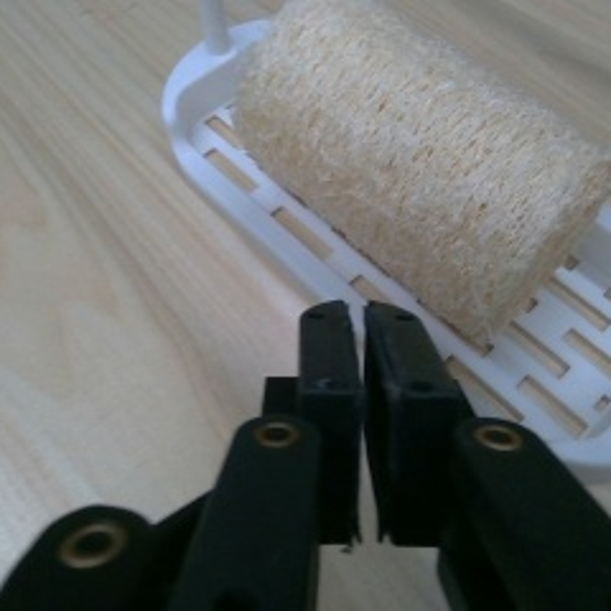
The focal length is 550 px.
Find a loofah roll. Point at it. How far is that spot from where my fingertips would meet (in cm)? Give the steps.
Where the fingertips would meet: at (342, 347), depth ≈ 11.2 cm
Loofah roll: at (441, 169), depth ≈ 10.7 cm
Forward = object depth − fingertip depth = 10.7 − 11.2 = -0.5 cm
Right of the fingertips ≈ 1.9 cm
Down from the fingertips ≈ -3.5 cm
Straight-line distance = √(forward² + right² + down²) = √((-0.5)² + 1.9² + (-3.5)²) = 4.0 cm
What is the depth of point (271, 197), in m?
0.160
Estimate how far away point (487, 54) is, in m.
0.186
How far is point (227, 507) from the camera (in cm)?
5.8
